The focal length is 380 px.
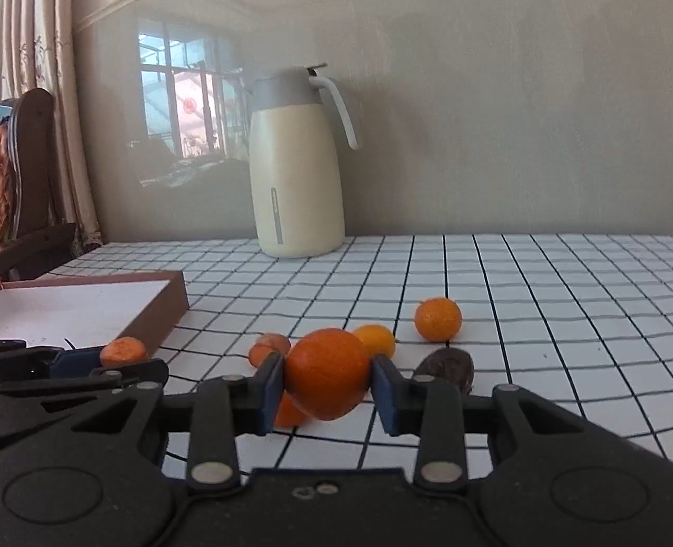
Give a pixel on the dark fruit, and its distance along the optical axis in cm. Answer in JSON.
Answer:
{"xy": [448, 367], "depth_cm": 23.6}

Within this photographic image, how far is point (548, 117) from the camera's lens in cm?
51.6

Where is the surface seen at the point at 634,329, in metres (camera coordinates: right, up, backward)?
(0.274, -0.052, -0.280)

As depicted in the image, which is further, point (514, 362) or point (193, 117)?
point (193, 117)

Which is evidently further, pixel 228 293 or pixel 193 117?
pixel 193 117

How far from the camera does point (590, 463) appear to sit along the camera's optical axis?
0.05 metres

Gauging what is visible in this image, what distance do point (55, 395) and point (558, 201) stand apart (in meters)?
0.66

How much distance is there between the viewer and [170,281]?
380 millimetres

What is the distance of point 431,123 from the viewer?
57.1 centimetres

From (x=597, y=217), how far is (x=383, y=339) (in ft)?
1.64

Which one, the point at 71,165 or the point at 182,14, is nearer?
the point at 182,14

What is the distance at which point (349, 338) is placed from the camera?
0.456 ft

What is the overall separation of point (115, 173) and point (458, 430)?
900 millimetres

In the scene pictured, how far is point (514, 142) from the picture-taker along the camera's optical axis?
54.6 centimetres

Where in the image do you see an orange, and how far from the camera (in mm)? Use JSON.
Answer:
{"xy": [329, 372], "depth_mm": 127}

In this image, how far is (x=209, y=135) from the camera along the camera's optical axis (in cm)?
67.4

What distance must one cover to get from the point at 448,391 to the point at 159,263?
0.60 metres

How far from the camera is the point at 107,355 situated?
0.19m

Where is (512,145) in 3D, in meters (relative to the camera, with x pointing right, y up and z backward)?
(0.278, 0.201, -0.548)
